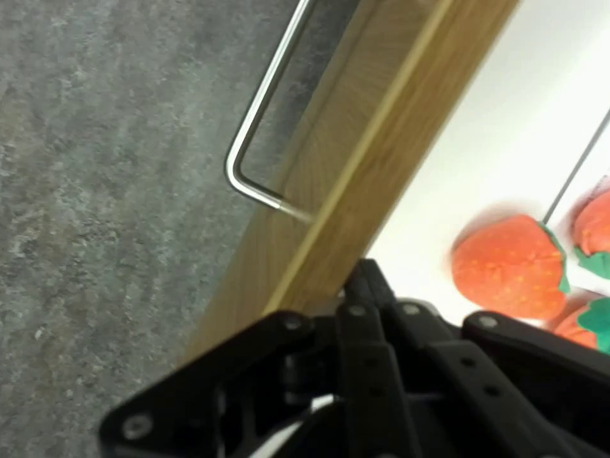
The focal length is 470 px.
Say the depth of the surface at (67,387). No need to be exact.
115 cm.
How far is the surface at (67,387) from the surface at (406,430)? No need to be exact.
129 cm.
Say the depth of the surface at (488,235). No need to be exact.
27 cm.
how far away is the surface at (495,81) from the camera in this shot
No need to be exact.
24 cm.
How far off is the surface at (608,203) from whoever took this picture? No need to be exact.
27 cm.
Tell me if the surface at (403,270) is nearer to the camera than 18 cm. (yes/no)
No.
